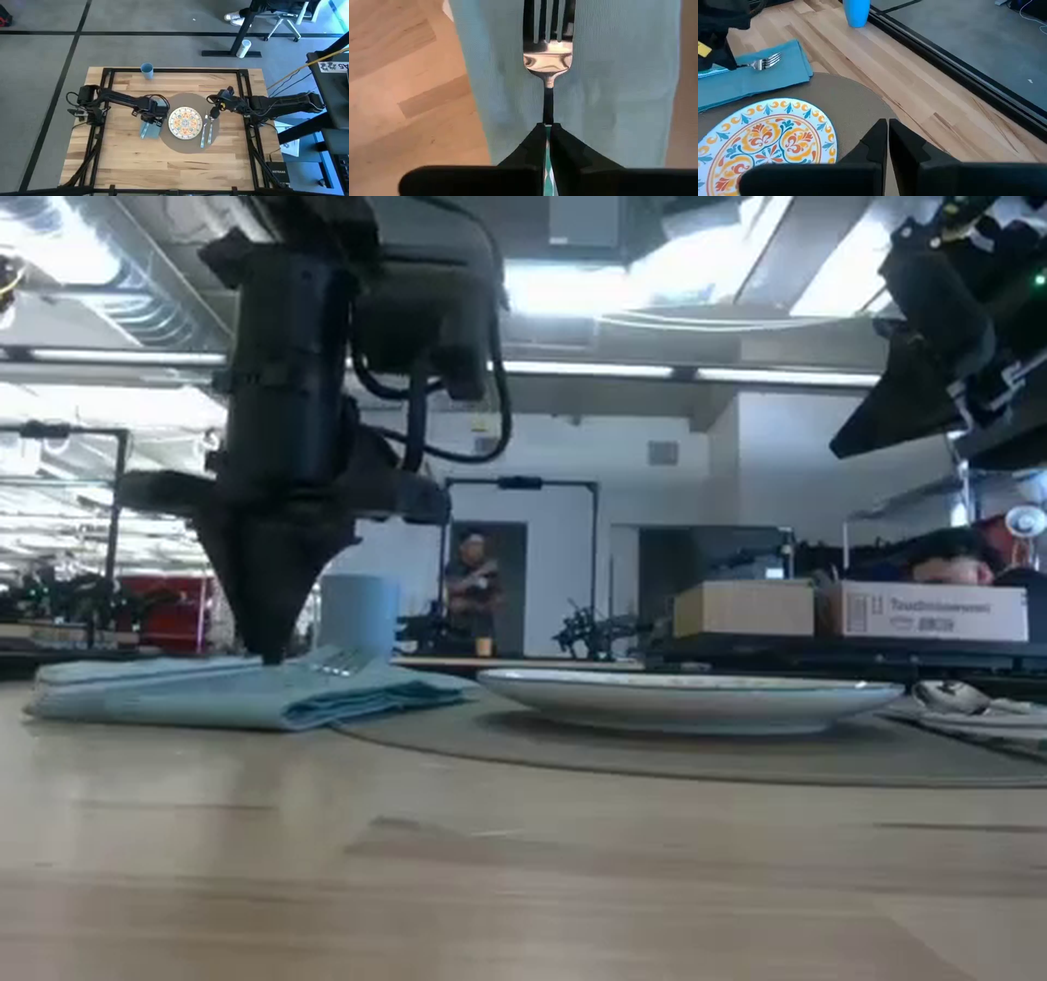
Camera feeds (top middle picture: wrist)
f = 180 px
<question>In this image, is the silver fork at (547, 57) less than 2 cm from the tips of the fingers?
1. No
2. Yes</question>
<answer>1</answer>
